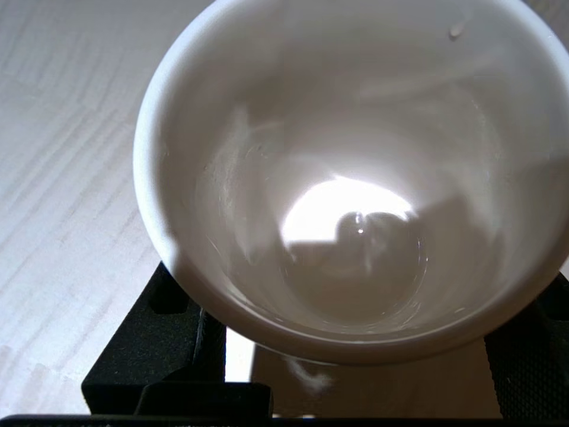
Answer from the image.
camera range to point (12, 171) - 21.5 cm
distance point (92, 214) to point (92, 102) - 6.1 cm
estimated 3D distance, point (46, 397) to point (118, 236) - 8.0 cm
